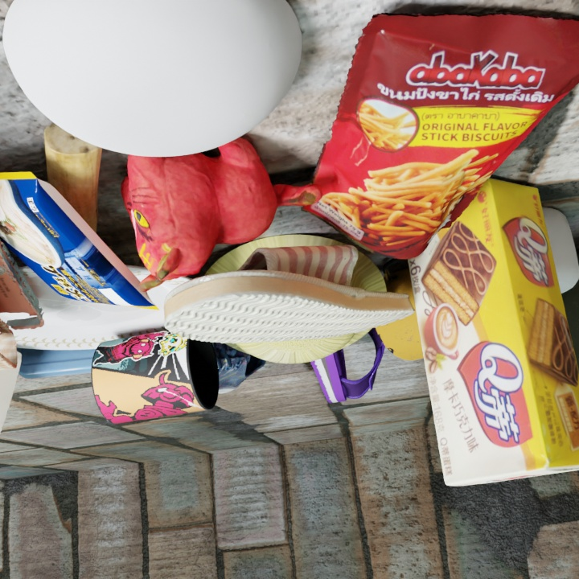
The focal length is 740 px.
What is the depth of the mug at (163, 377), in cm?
73.3
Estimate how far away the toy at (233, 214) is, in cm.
49.1
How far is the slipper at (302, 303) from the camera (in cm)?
57.4
